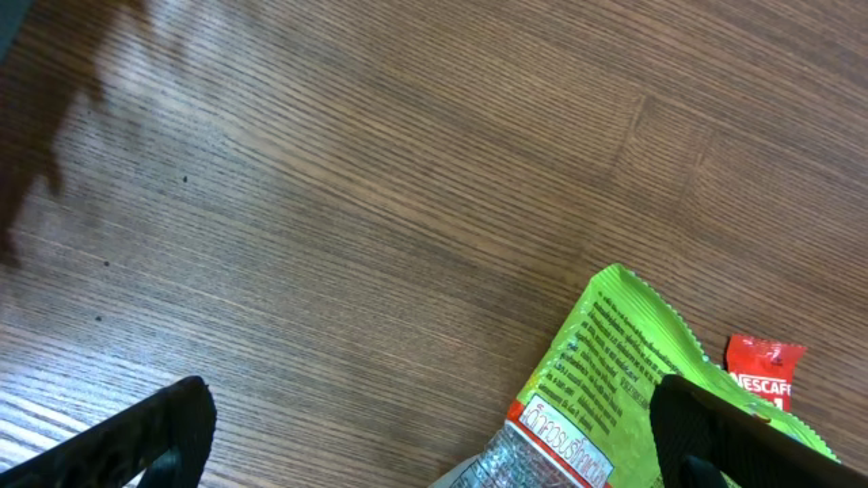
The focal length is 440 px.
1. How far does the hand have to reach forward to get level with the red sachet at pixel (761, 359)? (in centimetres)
~9.0cm
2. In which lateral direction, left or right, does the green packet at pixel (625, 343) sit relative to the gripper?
right
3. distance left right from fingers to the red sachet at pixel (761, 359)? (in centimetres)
right by 15.3cm
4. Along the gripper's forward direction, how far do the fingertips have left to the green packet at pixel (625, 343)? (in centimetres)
~6.7cm
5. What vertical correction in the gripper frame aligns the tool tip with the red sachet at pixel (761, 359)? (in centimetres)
down by 6.6cm
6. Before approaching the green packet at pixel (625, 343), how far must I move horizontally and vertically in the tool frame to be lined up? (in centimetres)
right by 7.5cm / down by 3.9cm
